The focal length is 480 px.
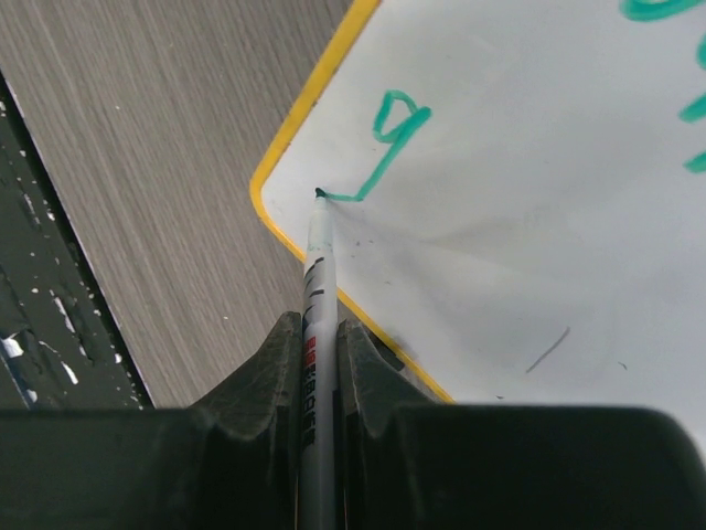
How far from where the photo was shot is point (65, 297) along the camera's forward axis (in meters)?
0.244

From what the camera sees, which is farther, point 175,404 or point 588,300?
point 175,404

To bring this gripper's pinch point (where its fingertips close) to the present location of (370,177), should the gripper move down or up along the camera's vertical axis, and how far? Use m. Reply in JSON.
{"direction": "up", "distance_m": 0.049}

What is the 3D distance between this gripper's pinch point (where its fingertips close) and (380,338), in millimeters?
81

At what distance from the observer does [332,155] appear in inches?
6.36

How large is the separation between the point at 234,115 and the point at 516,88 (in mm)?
150

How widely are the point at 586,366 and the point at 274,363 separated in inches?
4.32

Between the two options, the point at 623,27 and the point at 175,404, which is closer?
the point at 623,27

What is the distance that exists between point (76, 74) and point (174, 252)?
9.5 cm

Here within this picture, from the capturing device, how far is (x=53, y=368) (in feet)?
0.826

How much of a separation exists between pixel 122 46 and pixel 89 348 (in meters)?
0.154

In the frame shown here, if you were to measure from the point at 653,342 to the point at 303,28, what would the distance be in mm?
186

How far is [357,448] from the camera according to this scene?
0.068 meters

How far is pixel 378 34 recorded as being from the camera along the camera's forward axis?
12.3 centimetres

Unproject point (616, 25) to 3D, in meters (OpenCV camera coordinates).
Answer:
(0.051, -0.046, 0.094)

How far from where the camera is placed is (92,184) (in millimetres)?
232

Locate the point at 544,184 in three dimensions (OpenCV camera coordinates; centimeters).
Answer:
(4.9, -2.1, 12.5)

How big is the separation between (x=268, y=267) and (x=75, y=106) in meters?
0.121

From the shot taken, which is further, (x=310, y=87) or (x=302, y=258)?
(x=302, y=258)

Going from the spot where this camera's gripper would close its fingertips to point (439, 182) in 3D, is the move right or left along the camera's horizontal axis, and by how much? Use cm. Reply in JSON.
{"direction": "right", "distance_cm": 3.5}

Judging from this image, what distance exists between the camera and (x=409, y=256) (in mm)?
174

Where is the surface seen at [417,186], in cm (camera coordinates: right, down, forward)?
(2.0, -2.4, 14.9)

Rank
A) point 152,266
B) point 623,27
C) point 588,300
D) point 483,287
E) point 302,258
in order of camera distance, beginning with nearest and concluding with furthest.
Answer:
point 623,27 → point 588,300 → point 483,287 → point 302,258 → point 152,266

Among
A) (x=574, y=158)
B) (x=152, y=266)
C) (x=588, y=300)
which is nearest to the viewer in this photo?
(x=574, y=158)

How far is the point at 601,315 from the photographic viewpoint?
0.142 metres

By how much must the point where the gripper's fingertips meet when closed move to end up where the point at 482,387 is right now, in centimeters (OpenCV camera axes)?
(6.4, 3.1, 5.4)

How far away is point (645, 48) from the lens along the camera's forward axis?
0.094 m
